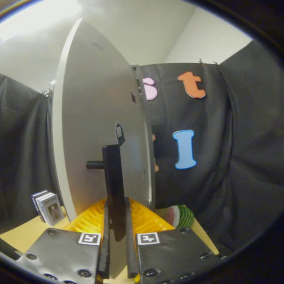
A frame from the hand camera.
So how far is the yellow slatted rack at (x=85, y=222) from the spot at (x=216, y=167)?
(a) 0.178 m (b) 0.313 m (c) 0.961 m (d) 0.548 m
c
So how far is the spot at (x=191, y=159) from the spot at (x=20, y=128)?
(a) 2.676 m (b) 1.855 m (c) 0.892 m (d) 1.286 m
d
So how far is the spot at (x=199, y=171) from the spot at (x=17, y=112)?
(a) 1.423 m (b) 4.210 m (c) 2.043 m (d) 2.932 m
a
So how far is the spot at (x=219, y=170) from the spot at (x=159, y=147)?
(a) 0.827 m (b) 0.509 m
b
